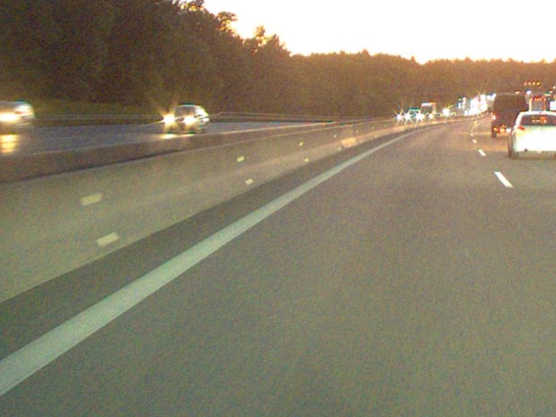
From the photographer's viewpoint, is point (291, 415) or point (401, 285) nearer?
point (291, 415)

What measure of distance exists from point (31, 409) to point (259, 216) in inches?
469

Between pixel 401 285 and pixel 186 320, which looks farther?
pixel 401 285

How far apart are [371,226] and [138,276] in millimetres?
5471

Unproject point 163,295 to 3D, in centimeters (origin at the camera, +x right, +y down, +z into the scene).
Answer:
(-91, 67, 1108)

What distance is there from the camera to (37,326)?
965cm

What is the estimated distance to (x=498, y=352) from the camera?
8.33 meters

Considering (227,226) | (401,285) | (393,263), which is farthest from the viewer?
(227,226)

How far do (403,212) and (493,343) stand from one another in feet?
36.3

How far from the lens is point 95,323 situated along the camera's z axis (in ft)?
31.8

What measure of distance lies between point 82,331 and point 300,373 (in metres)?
2.18

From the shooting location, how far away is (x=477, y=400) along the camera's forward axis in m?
7.02

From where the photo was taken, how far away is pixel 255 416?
6.81m

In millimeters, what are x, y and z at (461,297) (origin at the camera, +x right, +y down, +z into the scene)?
(1515, 703, 10919)

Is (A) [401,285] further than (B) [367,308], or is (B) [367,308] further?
(A) [401,285]

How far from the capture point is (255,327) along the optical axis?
946cm

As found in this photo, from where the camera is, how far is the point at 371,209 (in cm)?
1993

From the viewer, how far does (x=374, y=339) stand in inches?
351

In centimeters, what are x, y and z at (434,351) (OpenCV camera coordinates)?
(99, 87, 845)

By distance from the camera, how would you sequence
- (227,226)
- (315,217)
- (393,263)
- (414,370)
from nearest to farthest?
(414,370)
(393,263)
(227,226)
(315,217)

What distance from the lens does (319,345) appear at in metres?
8.78

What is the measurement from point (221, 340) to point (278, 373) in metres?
1.34

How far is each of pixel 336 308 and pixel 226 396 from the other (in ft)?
10.3
